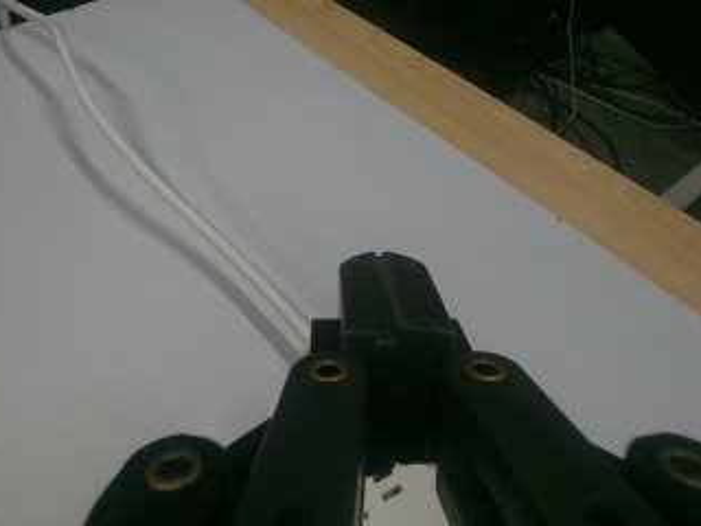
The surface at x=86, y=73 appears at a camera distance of 13.3 inches.
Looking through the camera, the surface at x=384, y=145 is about 12.6 inches away.
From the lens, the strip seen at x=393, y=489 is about 6.4 inches away.
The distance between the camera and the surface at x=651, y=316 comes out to 10.1 inches.
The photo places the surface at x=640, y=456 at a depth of 2.2 inches.
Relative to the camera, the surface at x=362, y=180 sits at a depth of 11.7 inches.
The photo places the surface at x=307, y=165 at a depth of 11.9 inches.
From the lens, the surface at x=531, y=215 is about 11.6 inches away.
